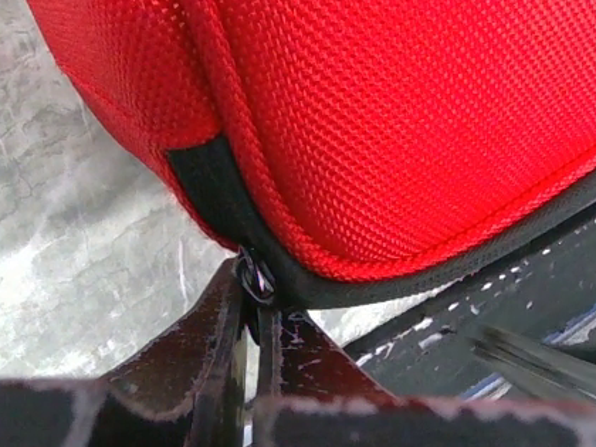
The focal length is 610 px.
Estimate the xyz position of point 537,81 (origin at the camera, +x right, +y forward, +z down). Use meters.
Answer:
(0.045, 0.116, -0.027)

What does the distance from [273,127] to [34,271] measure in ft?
0.38

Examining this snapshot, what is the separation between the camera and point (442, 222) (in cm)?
11.8

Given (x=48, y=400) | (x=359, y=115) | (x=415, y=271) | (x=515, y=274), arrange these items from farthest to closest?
(x=515, y=274)
(x=415, y=271)
(x=359, y=115)
(x=48, y=400)

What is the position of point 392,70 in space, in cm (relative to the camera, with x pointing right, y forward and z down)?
(1.5, 9.9, -2.5)

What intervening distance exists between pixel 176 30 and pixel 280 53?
15mm

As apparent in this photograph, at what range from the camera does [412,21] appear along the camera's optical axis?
0.10 meters

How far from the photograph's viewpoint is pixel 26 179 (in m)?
0.17

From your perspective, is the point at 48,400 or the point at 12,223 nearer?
the point at 48,400

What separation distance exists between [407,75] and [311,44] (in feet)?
0.06

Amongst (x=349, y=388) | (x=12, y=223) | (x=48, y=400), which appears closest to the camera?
(x=48, y=400)

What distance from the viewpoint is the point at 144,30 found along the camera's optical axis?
84mm

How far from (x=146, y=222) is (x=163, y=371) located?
0.12 metres

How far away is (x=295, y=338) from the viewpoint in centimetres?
9.6

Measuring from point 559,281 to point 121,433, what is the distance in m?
0.33

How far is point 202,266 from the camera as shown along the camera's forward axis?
209 mm

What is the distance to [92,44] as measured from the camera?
3.65 inches

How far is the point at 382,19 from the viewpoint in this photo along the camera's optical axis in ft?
0.31

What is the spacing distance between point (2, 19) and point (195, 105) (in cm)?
9.0

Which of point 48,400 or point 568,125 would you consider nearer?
point 48,400

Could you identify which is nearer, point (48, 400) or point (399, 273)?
point (48, 400)

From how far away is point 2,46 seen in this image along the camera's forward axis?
15.3cm

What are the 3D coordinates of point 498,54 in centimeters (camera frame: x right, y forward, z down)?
(3.6, 10.9, -3.0)
